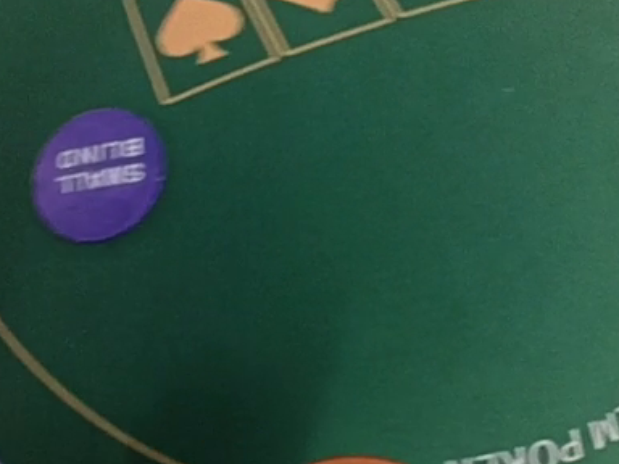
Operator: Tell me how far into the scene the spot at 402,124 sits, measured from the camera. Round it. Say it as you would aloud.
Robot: eighteen centimetres
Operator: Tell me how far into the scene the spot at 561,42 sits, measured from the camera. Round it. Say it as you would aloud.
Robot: nineteen centimetres
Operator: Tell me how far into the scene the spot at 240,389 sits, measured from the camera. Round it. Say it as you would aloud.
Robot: sixteen centimetres
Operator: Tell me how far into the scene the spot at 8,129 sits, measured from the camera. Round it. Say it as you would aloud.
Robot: eighteen centimetres
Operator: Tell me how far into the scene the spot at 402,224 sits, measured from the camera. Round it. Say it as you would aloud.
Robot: seventeen centimetres
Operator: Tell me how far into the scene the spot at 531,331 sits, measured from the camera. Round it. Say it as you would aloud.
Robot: sixteen centimetres
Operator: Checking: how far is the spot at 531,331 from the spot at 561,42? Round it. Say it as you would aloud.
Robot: eleven centimetres
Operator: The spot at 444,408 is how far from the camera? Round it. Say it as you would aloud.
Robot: sixteen centimetres
